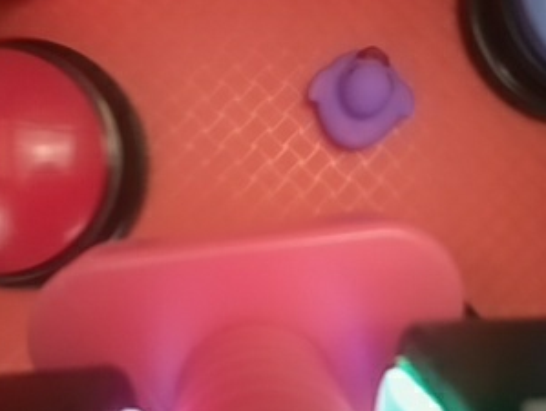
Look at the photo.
### Which is further into the scene, the surface at (x=543, y=21) or the surface at (x=439, y=66)?
The surface at (x=439, y=66).

### How far is the surface at (x=342, y=134) to the surface at (x=380, y=103)?
Around 0.02 m.

### Where along the depth axis is the surface at (x=528, y=167), counting from the camera?
Around 0.23 m.

